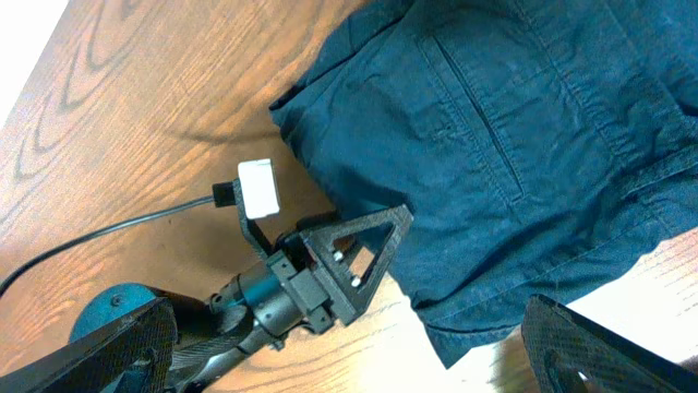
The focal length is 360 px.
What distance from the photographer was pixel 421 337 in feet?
1.10

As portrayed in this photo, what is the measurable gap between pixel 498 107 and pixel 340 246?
17.7cm

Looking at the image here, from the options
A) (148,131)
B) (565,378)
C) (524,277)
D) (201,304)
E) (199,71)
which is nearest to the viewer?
(565,378)

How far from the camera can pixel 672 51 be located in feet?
0.76

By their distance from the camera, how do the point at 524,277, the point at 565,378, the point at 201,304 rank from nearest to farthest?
the point at 565,378 < the point at 201,304 < the point at 524,277

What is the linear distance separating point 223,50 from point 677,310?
1.555 ft

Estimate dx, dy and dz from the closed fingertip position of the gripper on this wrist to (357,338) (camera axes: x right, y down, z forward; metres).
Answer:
(0.012, 0.114, 0.270)

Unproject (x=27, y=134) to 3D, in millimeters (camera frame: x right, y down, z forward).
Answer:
(-542, -102, 598)

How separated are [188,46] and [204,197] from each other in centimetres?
18.2

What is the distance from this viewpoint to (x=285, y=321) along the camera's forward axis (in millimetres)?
256

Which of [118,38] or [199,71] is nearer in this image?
[199,71]

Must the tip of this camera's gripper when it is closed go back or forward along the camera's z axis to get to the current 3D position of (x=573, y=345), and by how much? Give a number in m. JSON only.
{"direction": "back", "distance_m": 0.020}

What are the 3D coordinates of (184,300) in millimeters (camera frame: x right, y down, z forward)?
(-103, 68, 226)

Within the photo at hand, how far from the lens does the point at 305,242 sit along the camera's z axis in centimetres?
22.7

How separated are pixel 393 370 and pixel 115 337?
0.33 metres

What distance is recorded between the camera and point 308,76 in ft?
1.15

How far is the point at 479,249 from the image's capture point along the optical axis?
11.63 inches

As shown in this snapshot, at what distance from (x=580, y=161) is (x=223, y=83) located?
1.189 ft

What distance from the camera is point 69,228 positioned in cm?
57.4

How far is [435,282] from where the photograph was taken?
31.2 cm

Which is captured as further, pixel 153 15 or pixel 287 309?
pixel 153 15

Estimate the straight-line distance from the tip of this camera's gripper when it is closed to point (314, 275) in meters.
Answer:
0.14

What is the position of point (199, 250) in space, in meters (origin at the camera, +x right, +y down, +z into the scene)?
(-0.187, 0.071, 0.450)

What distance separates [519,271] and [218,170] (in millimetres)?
335

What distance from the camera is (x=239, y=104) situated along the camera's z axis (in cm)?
39.9

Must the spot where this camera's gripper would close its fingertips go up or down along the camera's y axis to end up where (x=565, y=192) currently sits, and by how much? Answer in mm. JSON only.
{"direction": "up", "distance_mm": 36}
